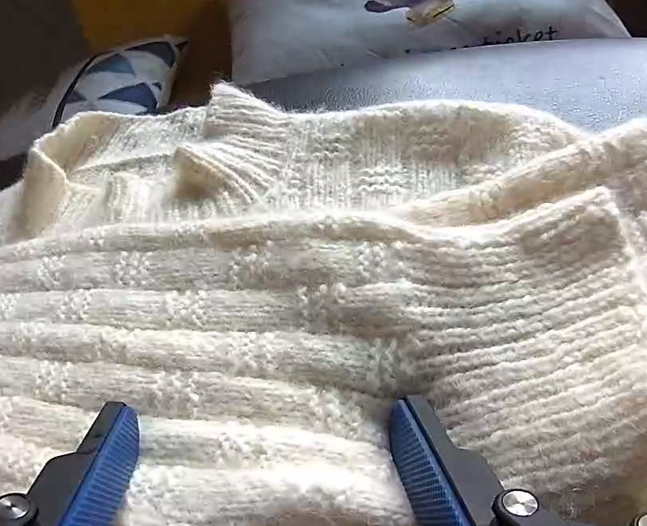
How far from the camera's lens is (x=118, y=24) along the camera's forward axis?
0.702m

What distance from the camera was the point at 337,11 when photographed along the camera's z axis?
1.722 feet

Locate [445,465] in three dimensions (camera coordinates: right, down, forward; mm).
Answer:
(24, 38, 86)

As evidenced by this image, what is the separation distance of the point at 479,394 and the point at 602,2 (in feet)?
1.930

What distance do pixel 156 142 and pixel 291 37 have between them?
365 mm

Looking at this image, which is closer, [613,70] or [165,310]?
[165,310]

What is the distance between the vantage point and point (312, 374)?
12.3 centimetres

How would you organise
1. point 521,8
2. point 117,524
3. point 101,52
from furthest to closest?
1. point 101,52
2. point 521,8
3. point 117,524

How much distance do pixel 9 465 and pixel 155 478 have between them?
4.5cm

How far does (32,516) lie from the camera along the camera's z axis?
6.2 centimetres

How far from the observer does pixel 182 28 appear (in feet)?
2.339

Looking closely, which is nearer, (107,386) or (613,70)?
(107,386)

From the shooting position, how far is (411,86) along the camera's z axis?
9.75 inches

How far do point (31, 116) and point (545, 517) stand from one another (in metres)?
0.726

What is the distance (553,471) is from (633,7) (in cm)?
56.8

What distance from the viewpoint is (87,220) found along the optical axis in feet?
0.668

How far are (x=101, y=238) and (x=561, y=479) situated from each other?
0.170m

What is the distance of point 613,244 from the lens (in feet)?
0.385

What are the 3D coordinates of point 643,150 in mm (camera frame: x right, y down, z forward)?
(105, -36, 132)

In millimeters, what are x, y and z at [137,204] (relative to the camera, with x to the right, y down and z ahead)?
(-80, -26, 200)

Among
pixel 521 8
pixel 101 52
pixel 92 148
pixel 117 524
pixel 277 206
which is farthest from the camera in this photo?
pixel 101 52

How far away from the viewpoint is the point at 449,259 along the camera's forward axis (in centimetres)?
12.8

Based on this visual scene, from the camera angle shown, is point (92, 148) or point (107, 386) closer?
point (107, 386)
